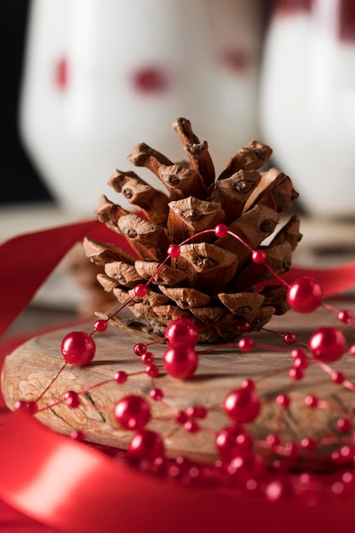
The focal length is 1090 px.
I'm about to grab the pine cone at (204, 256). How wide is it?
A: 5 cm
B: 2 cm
A
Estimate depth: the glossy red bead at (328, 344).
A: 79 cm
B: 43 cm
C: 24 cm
C
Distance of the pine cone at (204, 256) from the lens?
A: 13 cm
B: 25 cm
B
